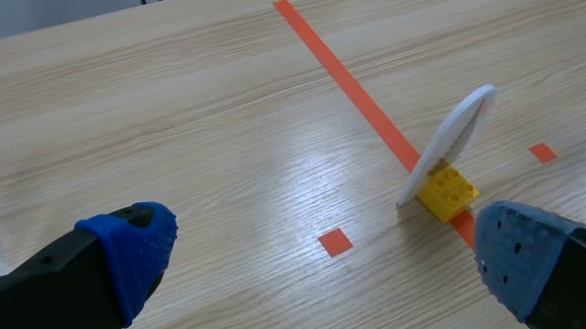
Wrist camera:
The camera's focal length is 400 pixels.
With the gripper camera view in mind, would the yellow brick at <447, 194> be wider than 6 cm?
no

can you tell me if the small white disc at <454, 139> is down or up from the yellow brick at <447, 194> in the picture?
up

